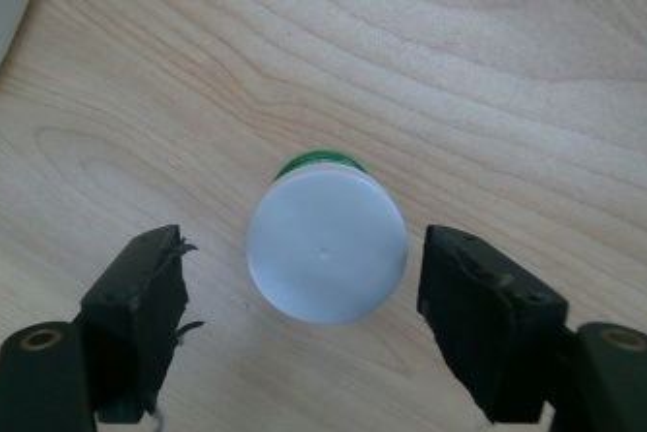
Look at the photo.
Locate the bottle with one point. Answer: (326, 243)
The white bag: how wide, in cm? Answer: not visible
